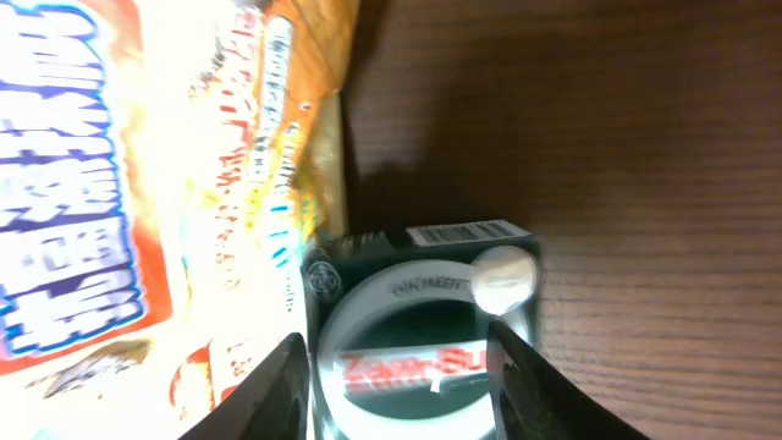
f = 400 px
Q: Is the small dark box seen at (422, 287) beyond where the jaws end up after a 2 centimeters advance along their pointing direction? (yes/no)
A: no
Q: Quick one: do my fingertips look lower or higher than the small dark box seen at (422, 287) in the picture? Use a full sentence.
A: The fingertips are lower in the picture.
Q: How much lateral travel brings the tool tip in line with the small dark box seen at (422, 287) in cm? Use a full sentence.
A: Laterally, the small dark box seen at (422, 287) lies away from the gripper tips by 0.9 centimeters right.
